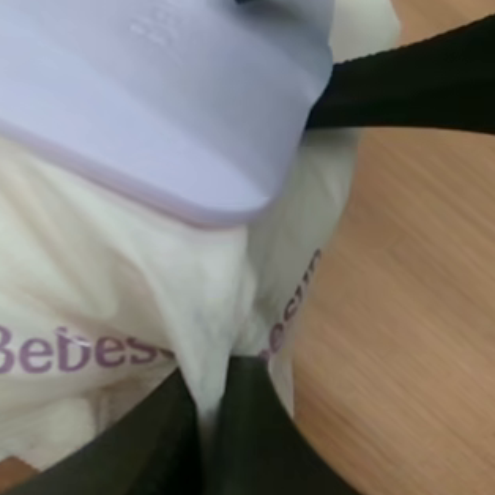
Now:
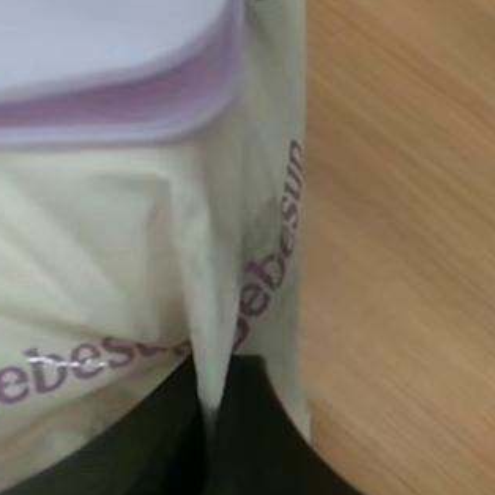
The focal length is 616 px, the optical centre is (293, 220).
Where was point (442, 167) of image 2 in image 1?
[421, 163]
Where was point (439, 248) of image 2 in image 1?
[416, 237]
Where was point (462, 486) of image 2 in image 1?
[431, 454]
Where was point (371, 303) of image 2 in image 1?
[351, 285]
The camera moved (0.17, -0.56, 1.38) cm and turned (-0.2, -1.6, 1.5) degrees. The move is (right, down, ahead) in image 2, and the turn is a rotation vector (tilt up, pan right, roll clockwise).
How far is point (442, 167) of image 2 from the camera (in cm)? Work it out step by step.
Match in image 1: (421, 163)
Lens distortion: small
Without the rotation = (421, 163) rotated by (0.2, 1.6, -1.5) degrees = (438, 157)
Parallax in y = 157 − 167 = -10 px
Pixels from centre = 157 − 220 = -63 px
Depth = (focal length × move down − pixels from centre × move ahead) / parallax = (616 × (-0.56) − (-63) × 1.38) / (-10) = (-344.96 − (-86.94)) / (-10) = -258.02 / (-10) = 25.8 cm
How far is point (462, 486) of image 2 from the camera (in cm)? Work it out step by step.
Match in image 1: (431, 454)
Lens distortion: small
Without the rotation = (431, 454) rotated by (0.2, 1.6, -1.5) degrees = (455, 449)
Parallax in y = 449 − 486 = -37 px
Pixels from centre = 449 − 220 = 229 px
Depth = (focal length × move down − pixels from centre × move ahead) / parallax = (616 × (-0.56) − 229 × 1.38) / (-37) = (-344.96 − 316.02) / (-37) = -660.98 / (-37) = 17.9 cm
